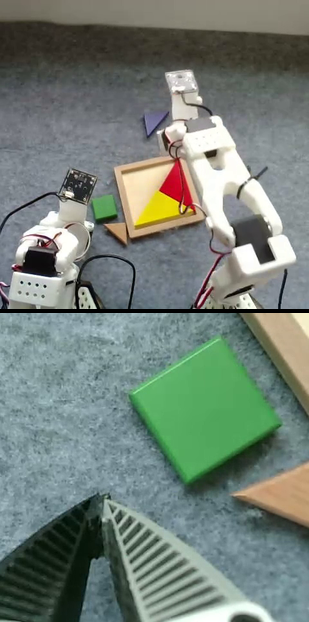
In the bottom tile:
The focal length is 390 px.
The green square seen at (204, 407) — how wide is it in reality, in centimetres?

A grasp on the green square seen at (204, 407) requires a jaw opening of about 3.5 centimetres.

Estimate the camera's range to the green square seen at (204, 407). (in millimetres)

The camera sees the green square seen at (204, 407) at a depth of 122 millimetres.

